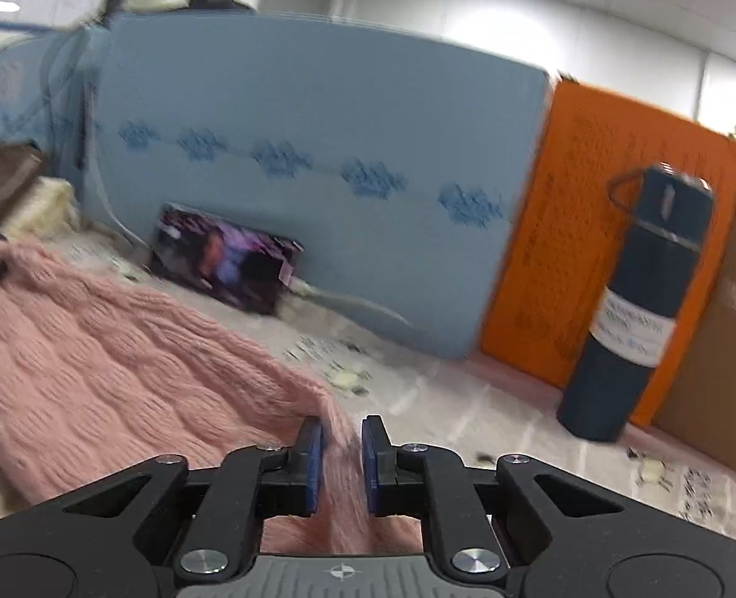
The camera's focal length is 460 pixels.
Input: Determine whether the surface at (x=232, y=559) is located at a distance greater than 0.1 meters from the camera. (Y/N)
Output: N
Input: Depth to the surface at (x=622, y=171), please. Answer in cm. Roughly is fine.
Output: about 37 centimeters
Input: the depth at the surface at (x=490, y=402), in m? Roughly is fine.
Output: about 0.35 meters
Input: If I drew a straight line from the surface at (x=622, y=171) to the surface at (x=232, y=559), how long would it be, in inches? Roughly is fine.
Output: about 17 inches
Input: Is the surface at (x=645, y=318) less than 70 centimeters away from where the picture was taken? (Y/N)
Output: Y
